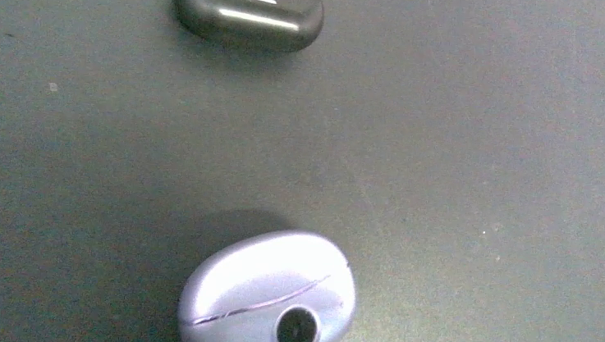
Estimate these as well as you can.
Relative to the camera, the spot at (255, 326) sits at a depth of 10.9 centimetres.
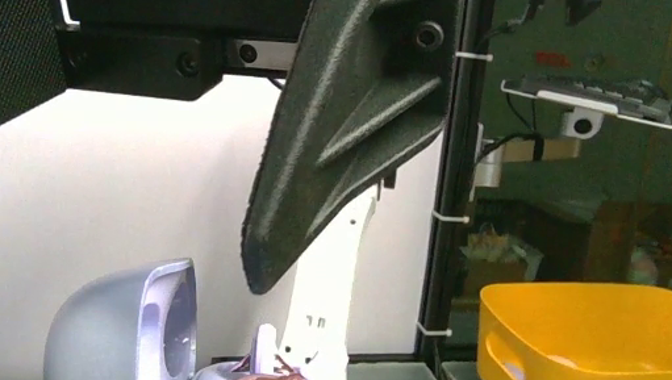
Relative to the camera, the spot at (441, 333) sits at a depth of 81.3 centimetres.
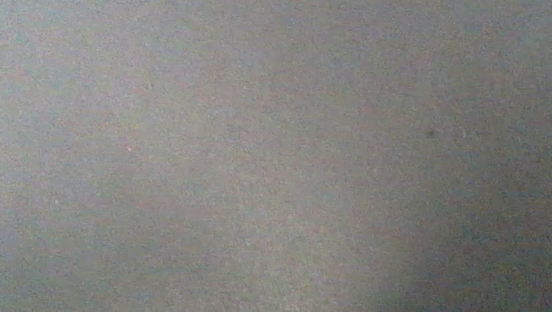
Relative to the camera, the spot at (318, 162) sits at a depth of 13.7 centimetres.
